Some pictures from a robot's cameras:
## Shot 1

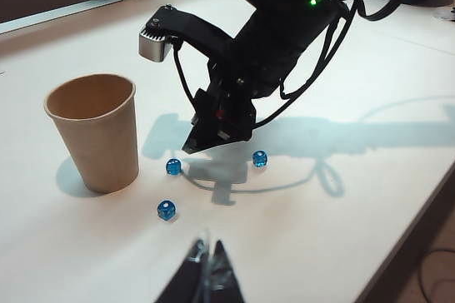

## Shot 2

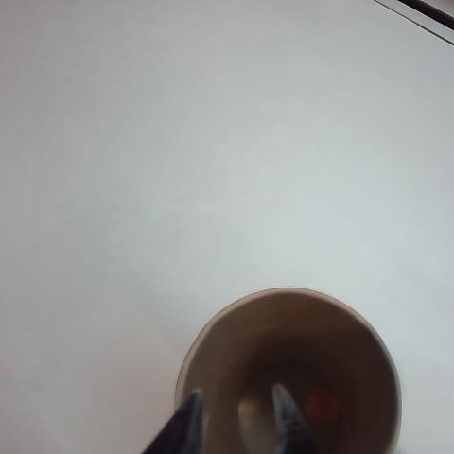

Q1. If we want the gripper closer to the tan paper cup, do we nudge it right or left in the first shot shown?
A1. left

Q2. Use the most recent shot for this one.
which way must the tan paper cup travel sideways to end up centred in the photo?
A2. left

